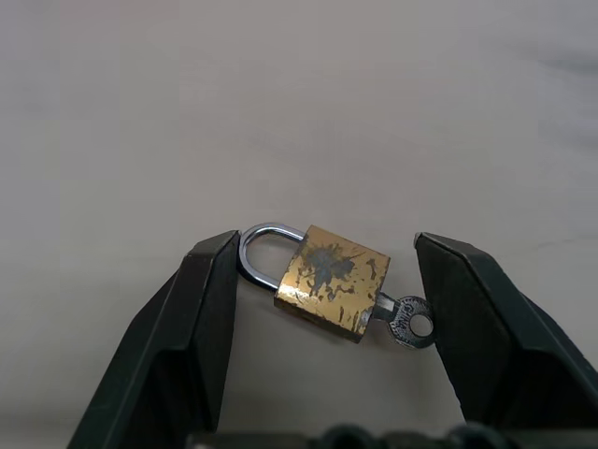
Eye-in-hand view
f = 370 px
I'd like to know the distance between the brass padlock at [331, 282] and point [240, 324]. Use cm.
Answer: 2.7 centimetres
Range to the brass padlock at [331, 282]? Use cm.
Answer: 9.6 centimetres
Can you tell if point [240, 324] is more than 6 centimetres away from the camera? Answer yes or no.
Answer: Yes
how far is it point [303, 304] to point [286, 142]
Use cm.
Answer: 6.4 centimetres
